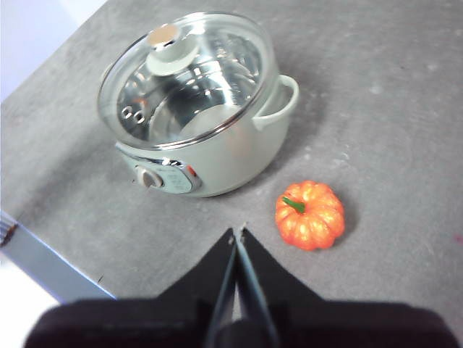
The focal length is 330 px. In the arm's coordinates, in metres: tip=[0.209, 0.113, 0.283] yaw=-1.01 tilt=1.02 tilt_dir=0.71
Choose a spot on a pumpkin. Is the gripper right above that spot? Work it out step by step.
Pumpkin: at (309, 215)
Going straight down, the gripper lands at: (291, 345)
Offset right in the picture ≈ 0.036 m
Offset up in the picture ≈ 0.119 m
Picture right, in the arm's axes = (cos(yaw), sin(yaw)) = (cos(-1.01), sin(-1.01)) = (0.532, -0.847)
Picture up, in the arm's axes = (-sin(yaw), cos(yaw)) = (0.847, 0.532)
Move = offset right × picture right + offset up × picture up = 0.036 × (0.532, -0.847) + 0.119 × (0.847, 0.532) = (0.120, 0.033) m
Target = tip + move = (0.209, 0.113) + (0.120, 0.033) = (0.329, 0.146) m
Distance to move = √(0.120² + 0.033²) = 0.124 m
Lined up (within 0.02 m)? 0.124 ≥ 0.02, so no
